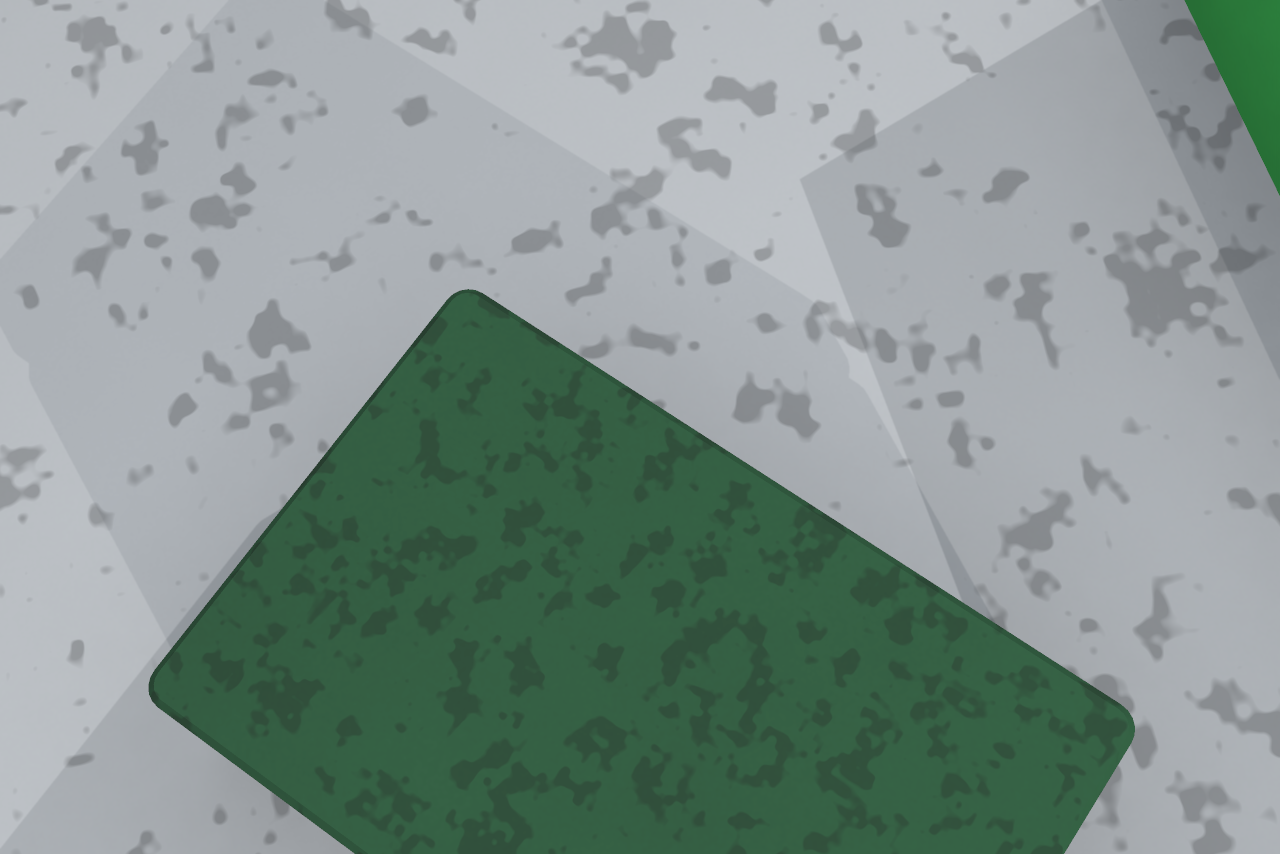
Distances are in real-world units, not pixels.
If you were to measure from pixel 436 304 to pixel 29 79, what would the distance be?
0.08 metres

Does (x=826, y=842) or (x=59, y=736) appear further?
(x=59, y=736)

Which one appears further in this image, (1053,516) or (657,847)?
(1053,516)

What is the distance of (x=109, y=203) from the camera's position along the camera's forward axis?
0.30 meters

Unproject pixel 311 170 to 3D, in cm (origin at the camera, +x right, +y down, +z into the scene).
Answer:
(-5.6, -4.3, 29.9)

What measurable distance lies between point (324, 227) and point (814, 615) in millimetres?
115

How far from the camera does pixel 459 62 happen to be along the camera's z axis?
305mm

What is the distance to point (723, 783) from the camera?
22.5 centimetres

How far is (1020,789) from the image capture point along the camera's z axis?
0.733ft

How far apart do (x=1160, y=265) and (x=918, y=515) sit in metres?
0.06

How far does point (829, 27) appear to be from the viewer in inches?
12.02

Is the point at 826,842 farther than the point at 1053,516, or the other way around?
the point at 1053,516

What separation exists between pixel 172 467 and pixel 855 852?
12.7cm

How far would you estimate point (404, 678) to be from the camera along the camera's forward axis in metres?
0.23

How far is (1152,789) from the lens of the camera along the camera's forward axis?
26.1cm

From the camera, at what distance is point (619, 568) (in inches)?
9.23

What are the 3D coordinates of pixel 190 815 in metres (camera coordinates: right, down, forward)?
(-0.067, 0.058, 0.263)

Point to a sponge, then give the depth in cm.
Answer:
[611, 643], 23.1 cm
